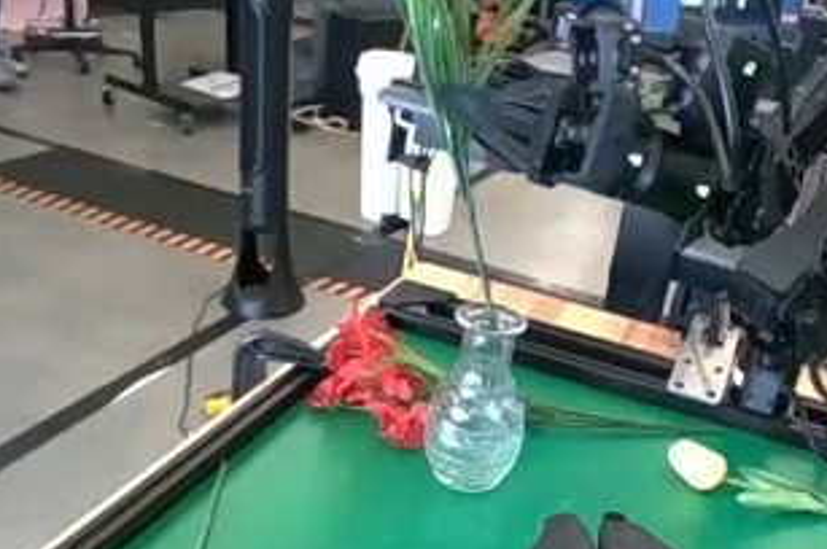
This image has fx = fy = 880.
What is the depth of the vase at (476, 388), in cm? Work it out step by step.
Physical span ≈ 14.2 cm
Edge pixels: (474, 493), (478, 305)
Span in pixels = sqrt((478 - 474)^2 + (493 - 305)^2) = 188 px
Depth = focal length * physical span / span in pixels = 880 * 14.2 / 188 = 66.5 cm
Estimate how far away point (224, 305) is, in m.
2.757
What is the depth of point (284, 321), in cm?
271.4
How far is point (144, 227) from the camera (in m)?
3.183
